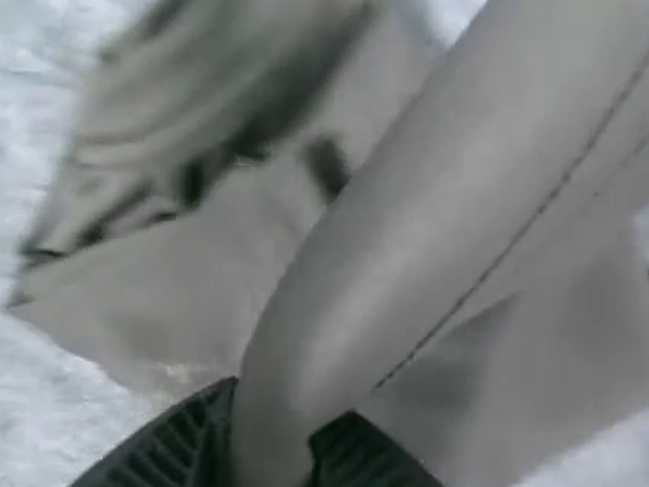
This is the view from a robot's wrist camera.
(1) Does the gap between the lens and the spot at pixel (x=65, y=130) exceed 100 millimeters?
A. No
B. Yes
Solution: B
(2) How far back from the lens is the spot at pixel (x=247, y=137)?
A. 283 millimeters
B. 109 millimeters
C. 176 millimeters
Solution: C
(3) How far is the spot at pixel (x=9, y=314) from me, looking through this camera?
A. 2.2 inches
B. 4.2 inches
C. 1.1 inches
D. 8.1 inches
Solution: D
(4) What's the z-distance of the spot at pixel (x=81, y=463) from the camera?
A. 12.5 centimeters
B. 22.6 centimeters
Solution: B
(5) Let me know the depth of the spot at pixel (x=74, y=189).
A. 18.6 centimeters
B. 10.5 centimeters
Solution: A
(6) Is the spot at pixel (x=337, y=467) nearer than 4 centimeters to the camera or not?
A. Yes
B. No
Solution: B
